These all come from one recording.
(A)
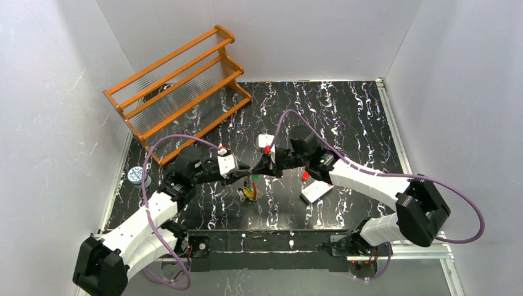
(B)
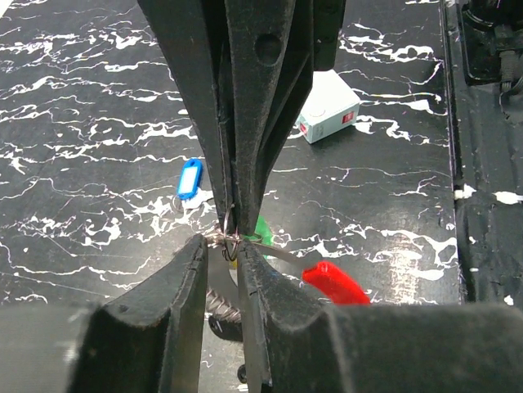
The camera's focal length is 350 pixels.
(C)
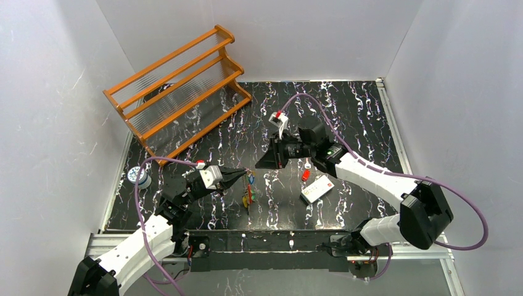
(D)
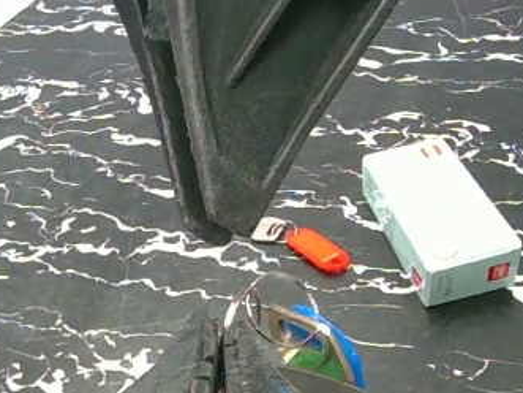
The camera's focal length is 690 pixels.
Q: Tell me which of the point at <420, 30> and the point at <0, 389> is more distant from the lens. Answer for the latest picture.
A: point at <420, 30>
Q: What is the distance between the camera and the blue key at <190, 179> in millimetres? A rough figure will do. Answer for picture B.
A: 364
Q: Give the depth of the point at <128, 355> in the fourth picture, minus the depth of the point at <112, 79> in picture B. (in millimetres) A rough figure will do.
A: -67
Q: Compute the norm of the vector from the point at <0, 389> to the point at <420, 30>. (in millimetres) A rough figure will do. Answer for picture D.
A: 478
